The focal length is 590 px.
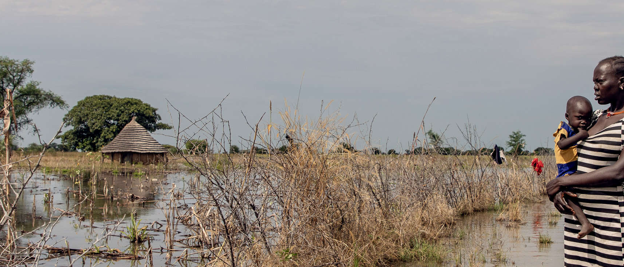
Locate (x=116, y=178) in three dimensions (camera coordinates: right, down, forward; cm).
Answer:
(-832, 195, 2572)

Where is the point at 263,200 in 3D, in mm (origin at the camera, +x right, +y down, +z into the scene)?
(-462, 651, 5703)

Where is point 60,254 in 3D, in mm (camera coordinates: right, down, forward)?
(-3303, 1600, 7946)

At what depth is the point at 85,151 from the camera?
46.7 m

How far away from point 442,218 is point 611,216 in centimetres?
669

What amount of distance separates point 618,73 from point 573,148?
1.66 feet

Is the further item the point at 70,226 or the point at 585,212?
the point at 70,226

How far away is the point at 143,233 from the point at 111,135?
133 feet

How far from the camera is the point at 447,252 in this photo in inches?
296

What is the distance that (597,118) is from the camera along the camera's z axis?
3.60 metres

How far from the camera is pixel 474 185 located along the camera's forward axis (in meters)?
13.5

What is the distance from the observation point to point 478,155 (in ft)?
45.8

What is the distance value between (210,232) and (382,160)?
3.57m

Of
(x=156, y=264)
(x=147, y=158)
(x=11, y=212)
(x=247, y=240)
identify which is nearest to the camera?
(x=11, y=212)

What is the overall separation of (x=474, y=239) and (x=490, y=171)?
7396 mm

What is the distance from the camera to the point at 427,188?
10.2 metres

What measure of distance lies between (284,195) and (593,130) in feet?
10.5

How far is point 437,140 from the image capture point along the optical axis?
12.1 metres

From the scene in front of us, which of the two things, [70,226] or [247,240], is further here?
[70,226]

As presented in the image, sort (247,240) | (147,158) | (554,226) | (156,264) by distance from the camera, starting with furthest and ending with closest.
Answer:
1. (147,158)
2. (554,226)
3. (156,264)
4. (247,240)

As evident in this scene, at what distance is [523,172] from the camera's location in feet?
55.1

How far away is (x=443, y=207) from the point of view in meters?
10.3

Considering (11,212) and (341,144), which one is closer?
(11,212)
